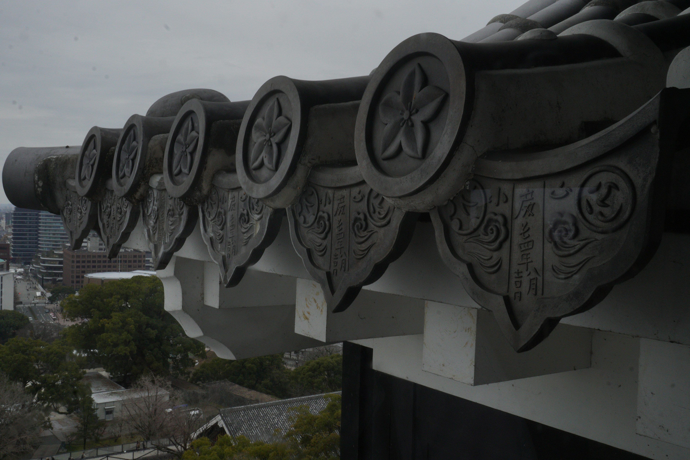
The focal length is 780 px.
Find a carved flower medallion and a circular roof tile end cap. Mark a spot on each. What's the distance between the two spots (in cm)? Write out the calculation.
Carved flower medallion: pixel (409, 115), depth ≈ 84.1 cm
Circular roof tile end cap: pixel (411, 117), depth ≈ 84.1 cm
Difference across the image ≈ 0.3 cm
Depth difference = 84.1 - 84.1 = 0.0 cm
Distance = √(difference across the image² + depth difference²) = √(0.3² + 0.0²) = 0.3 cm
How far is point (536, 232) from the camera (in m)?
0.82
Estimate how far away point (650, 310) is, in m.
0.82
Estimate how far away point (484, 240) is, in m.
0.83
